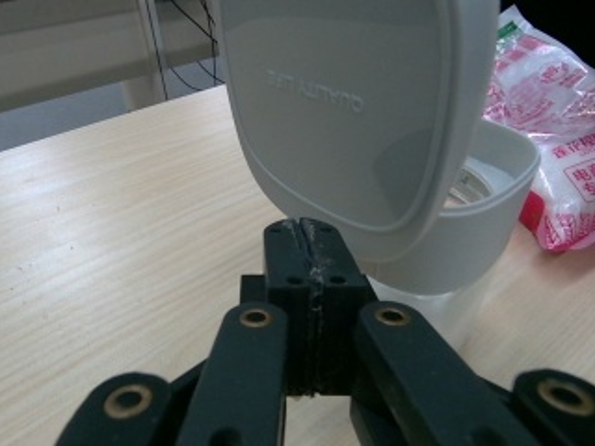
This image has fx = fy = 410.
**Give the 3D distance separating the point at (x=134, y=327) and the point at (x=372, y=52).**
~191 millimeters

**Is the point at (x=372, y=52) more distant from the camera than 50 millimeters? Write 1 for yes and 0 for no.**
1

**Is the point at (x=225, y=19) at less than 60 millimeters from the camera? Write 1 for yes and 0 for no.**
0

